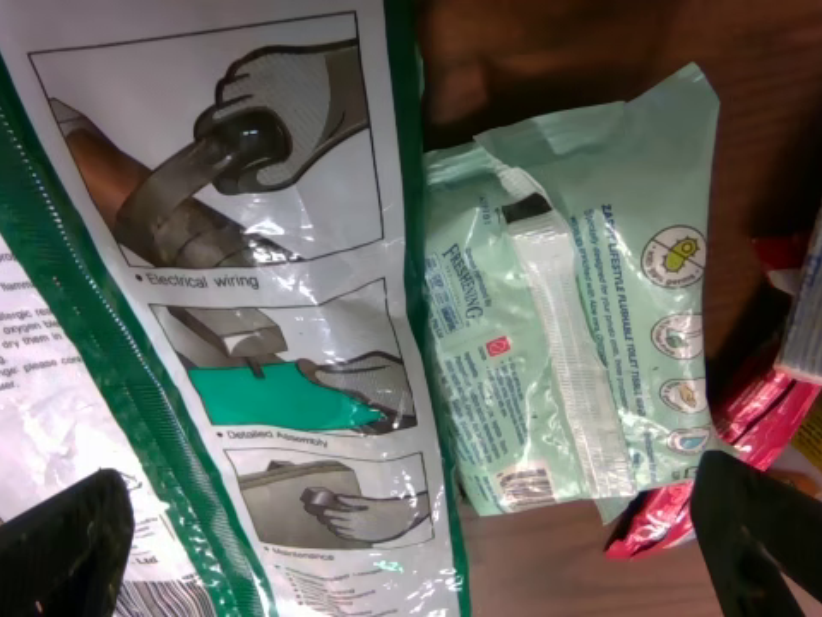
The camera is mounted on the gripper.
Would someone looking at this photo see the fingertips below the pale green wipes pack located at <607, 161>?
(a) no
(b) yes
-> b
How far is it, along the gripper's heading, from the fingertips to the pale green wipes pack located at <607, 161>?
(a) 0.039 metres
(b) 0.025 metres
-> a
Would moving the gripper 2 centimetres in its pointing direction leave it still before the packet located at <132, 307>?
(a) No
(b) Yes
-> b
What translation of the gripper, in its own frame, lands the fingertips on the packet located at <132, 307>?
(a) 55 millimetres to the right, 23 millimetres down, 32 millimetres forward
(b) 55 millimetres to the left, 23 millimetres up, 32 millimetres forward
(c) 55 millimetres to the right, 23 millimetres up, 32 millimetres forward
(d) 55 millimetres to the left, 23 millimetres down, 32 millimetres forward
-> b
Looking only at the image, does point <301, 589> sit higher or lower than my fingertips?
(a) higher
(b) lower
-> b
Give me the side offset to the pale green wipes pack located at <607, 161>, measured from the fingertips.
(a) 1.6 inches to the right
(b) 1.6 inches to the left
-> a
